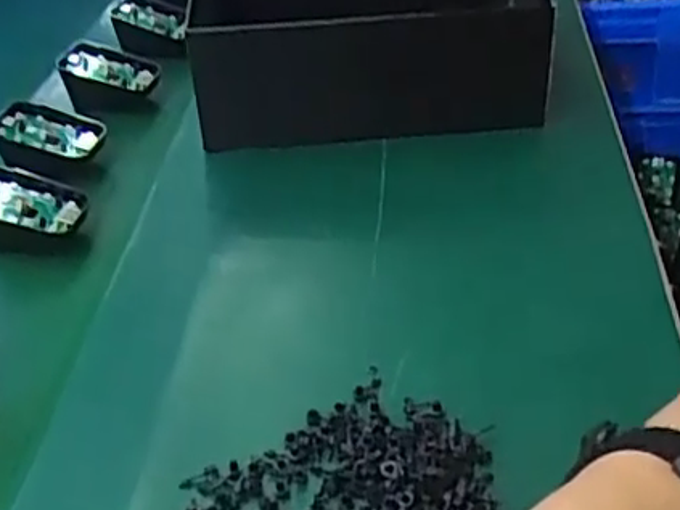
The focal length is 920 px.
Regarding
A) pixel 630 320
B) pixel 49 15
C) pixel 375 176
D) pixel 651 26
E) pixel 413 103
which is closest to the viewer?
pixel 630 320

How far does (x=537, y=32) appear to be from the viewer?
57.0cm

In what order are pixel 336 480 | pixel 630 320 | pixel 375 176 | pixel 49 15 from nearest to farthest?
pixel 336 480 < pixel 630 320 < pixel 375 176 < pixel 49 15

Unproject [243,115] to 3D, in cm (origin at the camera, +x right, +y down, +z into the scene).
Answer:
(-7.0, -10.1, 65.9)

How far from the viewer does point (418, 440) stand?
394 millimetres

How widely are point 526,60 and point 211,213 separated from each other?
8.91 inches

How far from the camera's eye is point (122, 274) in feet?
1.688

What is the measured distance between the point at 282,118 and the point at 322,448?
0.317 m

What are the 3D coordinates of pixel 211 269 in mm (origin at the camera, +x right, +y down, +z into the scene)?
(-72, 8, 512)

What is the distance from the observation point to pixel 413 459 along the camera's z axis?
38.4cm

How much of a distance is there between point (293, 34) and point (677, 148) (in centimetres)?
68.1

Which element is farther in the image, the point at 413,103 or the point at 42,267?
the point at 413,103

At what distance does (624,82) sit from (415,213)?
0.612 m

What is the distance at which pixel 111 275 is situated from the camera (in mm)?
520

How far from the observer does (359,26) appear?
54.9 centimetres

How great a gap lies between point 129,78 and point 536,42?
11.27 inches

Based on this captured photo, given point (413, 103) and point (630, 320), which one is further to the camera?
point (413, 103)

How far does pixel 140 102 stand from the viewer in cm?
66.1

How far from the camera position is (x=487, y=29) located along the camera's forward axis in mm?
563

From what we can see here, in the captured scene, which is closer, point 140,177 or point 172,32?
point 140,177

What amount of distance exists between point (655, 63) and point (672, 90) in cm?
4.7

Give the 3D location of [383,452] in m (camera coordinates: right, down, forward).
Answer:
(0.018, 0.084, 0.391)

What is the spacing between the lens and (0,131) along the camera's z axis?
585 millimetres
